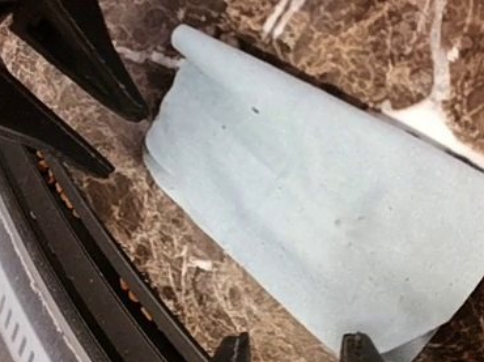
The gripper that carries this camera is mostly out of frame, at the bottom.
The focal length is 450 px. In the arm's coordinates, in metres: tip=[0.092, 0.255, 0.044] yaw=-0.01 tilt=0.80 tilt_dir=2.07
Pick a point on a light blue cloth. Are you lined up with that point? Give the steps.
Light blue cloth: at (372, 233)
Going straight down, the gripper lands at: (351, 322)
Gap right in the picture: about 0.007 m
Gap up in the picture: about 0.028 m
Picture right, in the arm's axes = (cos(yaw), sin(yaw)) = (cos(-0.01), sin(-0.01)) = (1.000, -0.010)
Picture up, in the arm's axes = (-sin(yaw), cos(yaw)) = (0.010, 1.000)
Move = gap right * picture right + gap up * picture up = 0.007 * (1.000, -0.010) + 0.028 * (0.010, 1.000) = (0.007, 0.028) m
Target = tip + move = (0.092, 0.255) + (0.007, 0.028) = (0.099, 0.283) m
Length of the move = sqrt(0.007^2 + 0.028^2) = 0.029 m
Lined up (within 0.02 m)? 0.029 >= 0.02, so no
